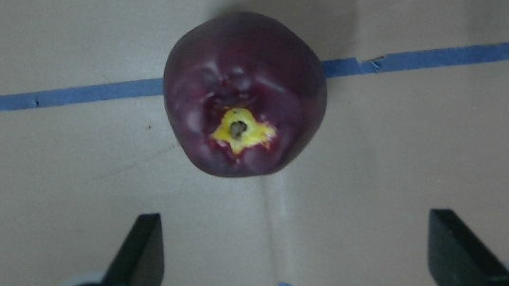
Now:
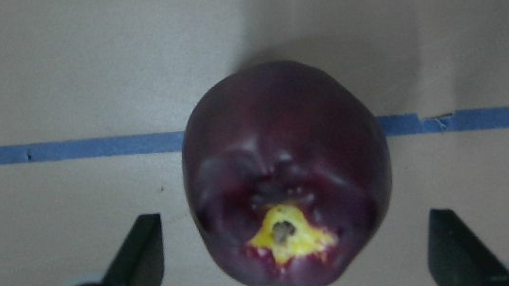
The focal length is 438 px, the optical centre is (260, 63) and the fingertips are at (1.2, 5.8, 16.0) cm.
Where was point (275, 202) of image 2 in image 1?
[230, 104]
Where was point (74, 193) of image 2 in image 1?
[76, 133]
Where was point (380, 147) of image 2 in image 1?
[315, 73]
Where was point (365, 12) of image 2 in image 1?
out of view
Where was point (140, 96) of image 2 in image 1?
[130, 48]
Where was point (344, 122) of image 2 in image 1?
[285, 50]
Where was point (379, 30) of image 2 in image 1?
out of view
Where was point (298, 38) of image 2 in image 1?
out of view
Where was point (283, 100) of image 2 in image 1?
[238, 33]
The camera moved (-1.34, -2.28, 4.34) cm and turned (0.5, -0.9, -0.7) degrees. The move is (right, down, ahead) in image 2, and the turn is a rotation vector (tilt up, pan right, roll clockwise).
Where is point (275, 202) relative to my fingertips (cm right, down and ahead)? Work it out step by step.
Match in image 1: (230, 104)
Lens distortion: small
Without the rotation = (230, 104) rotated by (-0.5, 0.9, 0.7) degrees = (236, 107)
Shift in y = 107 - 202 = -95 px
Pixels from centre = 107 - 63 = 44 px
Depth = (focal length * move down - pixels from centre * move ahead) / shift = (438 * (-2.28) - 44 * 4.34) / (-95) = (-998.64 - 190.96) / (-95) = -1189.6 / (-95) = 12.5 cm
Right of the camera = (x - centre x) * depth / focal length = (275 - 260) * 12.5 / 438 = 0.4 cm
Down from the camera = (y - centre y) * depth / focal length = (202 - 63) * 12.5 / 438 = 4.0 cm
Offset = (right, down, depth) - fingertips = (0.4, 4.0, 12.5) - (1.2, 5.8, 16.0) = (-0.8, -1.8, -3.5) cm
Between the fingers? no
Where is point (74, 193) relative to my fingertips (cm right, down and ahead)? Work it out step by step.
Match in image 1: (76, 133)
Lens distortion: small
Without the rotation = (76, 133) rotated by (-0.5, 0.9, 0.7) degrees = (83, 134)
Shift in y = 134 - 193 = -59 px
Pixels from centre = 134 - 63 = 71 px
Depth = (focal length * move down - pixels from centre * move ahead) / shift = (438 * (-2.28) - 71 * 4.34) / (-59) = (-998.64 - 308.14) / (-59) = -1306.78 / (-59) = 22.1 cm
Right of the camera = (x - centre x) * depth / focal length = (74 - 260) * 22.1 / 438 = -9.4 cm
Down from the camera = (y - centre y) * depth / focal length = (193 - 63) * 22.1 / 438 = 6.6 cm
Offset = (right, down, depth) - fingertips = (-9.4, 6.6, 22.1) - (1.2, 5.8, 16.0) = (-10.6, 0.8, 6.1) cm
Between the fingers? no
